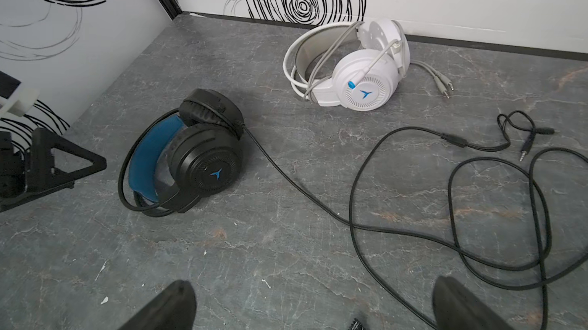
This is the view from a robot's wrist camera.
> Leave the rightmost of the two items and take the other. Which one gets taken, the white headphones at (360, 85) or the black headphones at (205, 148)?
the black headphones
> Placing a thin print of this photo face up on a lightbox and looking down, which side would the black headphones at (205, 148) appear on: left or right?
left
